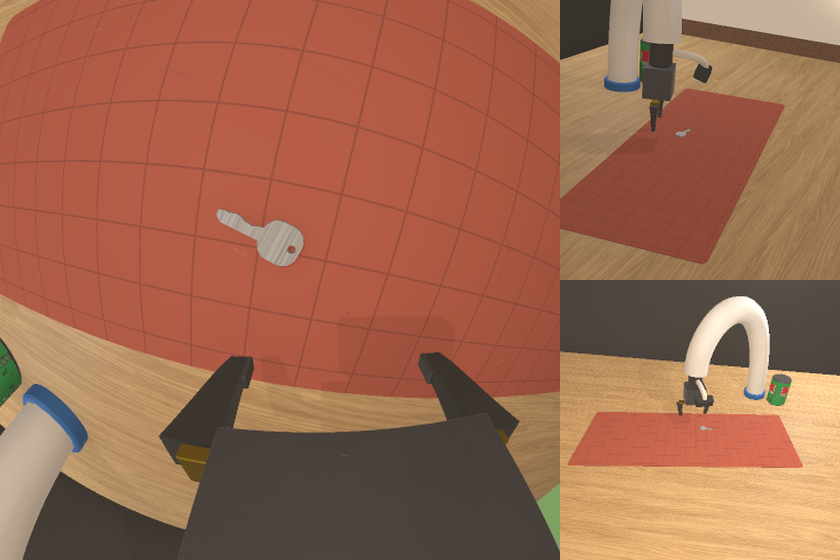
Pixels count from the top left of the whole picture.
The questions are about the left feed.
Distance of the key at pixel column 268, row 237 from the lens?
0.125 meters.
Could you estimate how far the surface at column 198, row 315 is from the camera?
0.147 meters.
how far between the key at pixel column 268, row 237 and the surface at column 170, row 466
0.252 meters.
